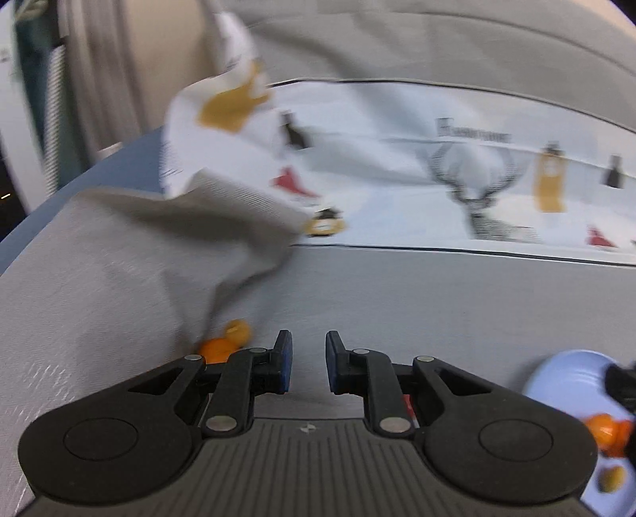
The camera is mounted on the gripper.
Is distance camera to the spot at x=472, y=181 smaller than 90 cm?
Yes
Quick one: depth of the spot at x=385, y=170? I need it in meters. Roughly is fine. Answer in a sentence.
Measured from the camera, the spot at x=385, y=170 is 0.41 m away.
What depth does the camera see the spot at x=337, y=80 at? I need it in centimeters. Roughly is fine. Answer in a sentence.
Seen from the camera, the spot at x=337, y=80 lies at a depth of 36 cm.
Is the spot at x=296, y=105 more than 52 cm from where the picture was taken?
No
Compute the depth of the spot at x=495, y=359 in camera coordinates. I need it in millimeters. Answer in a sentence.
The spot at x=495, y=359 appears at a camera distance of 225 mm.
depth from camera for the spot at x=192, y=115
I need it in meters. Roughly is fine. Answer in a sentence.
Relative to the camera, the spot at x=192, y=115 sits at a depth of 0.24 m.
